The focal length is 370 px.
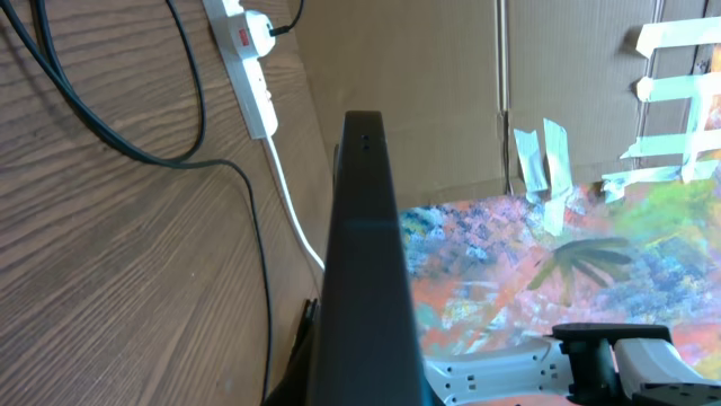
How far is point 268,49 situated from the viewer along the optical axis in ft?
1.48

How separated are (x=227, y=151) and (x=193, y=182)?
0.08m

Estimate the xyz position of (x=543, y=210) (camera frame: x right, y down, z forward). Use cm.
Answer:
(49.7, 1.8, 99.7)

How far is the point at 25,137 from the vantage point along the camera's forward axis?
0.20 meters

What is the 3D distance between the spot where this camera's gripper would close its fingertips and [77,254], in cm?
21.4

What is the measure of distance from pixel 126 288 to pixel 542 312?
120.1cm

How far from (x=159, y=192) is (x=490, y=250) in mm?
944

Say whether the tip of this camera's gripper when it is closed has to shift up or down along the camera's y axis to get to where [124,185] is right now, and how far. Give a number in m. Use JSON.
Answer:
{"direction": "up", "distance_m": 0.047}

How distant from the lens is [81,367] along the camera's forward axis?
21.4 cm

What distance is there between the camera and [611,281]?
109.2 cm

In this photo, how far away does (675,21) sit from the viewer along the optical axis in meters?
0.78

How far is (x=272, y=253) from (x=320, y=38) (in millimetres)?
537

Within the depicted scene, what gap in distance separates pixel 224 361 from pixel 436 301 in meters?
0.90

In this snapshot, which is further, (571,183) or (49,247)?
(571,183)

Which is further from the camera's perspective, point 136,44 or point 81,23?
point 136,44

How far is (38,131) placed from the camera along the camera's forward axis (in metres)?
0.21

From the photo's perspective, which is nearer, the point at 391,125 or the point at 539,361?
the point at 539,361

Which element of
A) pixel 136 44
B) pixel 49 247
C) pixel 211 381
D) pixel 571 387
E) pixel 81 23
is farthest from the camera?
pixel 571 387

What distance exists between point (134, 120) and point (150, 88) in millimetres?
41

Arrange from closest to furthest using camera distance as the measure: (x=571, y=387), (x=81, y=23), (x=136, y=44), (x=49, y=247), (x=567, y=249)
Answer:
(x=49, y=247), (x=81, y=23), (x=136, y=44), (x=571, y=387), (x=567, y=249)

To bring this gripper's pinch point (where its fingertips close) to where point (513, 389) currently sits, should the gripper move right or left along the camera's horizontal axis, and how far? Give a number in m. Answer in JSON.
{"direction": "right", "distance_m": 0.185}

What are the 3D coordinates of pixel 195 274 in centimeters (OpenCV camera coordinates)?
(-15.2, 6.5, 33.3)

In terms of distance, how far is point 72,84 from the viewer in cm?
23.5

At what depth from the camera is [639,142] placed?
901 mm

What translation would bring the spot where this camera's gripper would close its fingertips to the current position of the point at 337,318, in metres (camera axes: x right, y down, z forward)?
(-0.003, -0.014, -0.032)

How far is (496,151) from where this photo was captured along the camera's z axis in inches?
36.31

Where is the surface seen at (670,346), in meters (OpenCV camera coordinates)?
(0.344, 0.159, 0.403)
